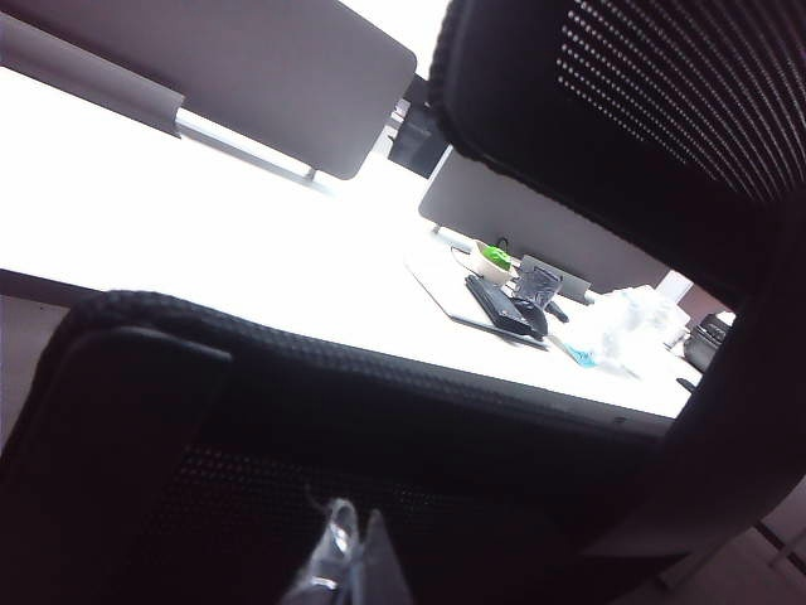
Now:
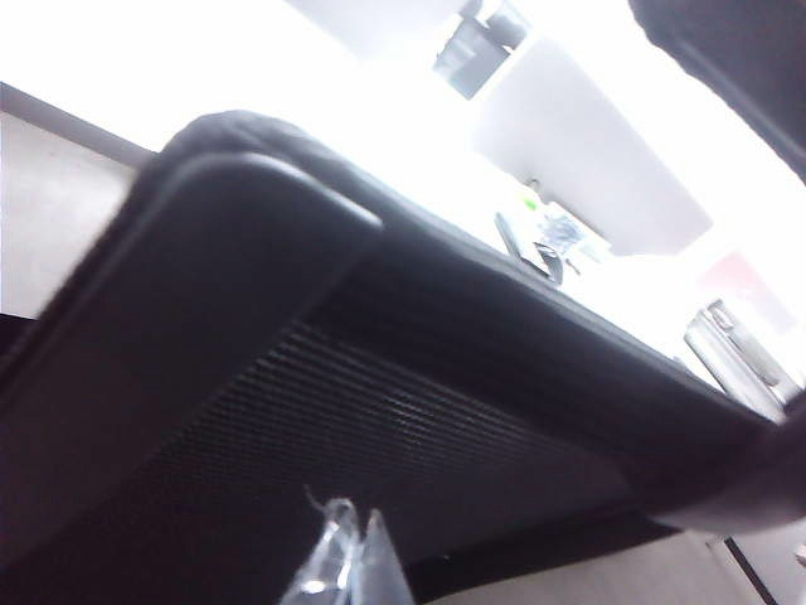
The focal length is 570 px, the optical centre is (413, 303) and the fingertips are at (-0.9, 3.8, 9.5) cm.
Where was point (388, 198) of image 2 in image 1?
[237, 335]
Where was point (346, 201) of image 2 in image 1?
[199, 346]
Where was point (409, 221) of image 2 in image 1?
[258, 349]
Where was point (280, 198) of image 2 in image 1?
[146, 356]
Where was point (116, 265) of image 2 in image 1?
[35, 432]
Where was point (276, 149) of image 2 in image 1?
[138, 319]
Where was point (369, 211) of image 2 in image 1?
[220, 349]
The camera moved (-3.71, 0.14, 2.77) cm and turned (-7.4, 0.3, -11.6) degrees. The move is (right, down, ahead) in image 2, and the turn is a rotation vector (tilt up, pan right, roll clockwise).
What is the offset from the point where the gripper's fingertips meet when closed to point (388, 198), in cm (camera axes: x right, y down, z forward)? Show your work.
In image 1: (237, 335)
Lens distortion: small
Corrected for the turn = (237, 335) rotated by (7.4, -0.3, 11.6) degrees = (237, 225)
Parallax in x = 237 - 388 = -151 px
Pixels from centre = 237 - 413 = -176 px
Depth = (focal length · move right - pixels from centre · move ahead) / parallax = (570 · (-3.71) - (-176) · 2.77) / (-151) = (-2114.7 - (-487.52)) / (-151) = -1627.18 / (-151) = 10.8 cm
Right of the camera = (x - centre x) · depth / focal length = (388 - 413) · 10.8 / 570 = -0.5 cm
Down from the camera = (y - centre y) · depth / focal length = (198 - 303) · 10.8 / 570 = -2.0 cm
From the fingertips = (right, down, depth) - fingertips = (-0.5, -2.0, 10.8) - (-0.9, 3.8, 9.5) = (0.4, -5.8, 1.3) cm
Between the fingers? no
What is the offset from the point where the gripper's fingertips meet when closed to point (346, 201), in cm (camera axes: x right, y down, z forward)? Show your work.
In image 1: (199, 346)
Lens distortion: small
Corrected for the turn = (199, 346) rotated by (7.4, -0.3, 11.6) degrees = (198, 228)
Parallax in x = 198 - 346 = -148 px
Pixels from centre = 198 - 413 = -215 px
Depth = (focal length · move right - pixels from centre · move ahead) / parallax = (570 · (-3.71) - (-215) · 2.77) / (-148) = (-2114.7 - (-595.55)) / (-148) = -1519.15 / (-148) = 10.3 cm
Right of the camera = (x - centre x) · depth / focal length = (346 - 413) · 10.3 / 570 = -1.2 cm
Down from the camera = (y - centre y) · depth / focal length = (201 - 303) · 10.3 / 570 = -1.8 cm
From the fingertips = (right, down, depth) - fingertips = (-1.2, -1.8, 10.3) - (-0.9, 3.8, 9.5) = (-0.3, -5.6, 0.8) cm
Between the fingers? no
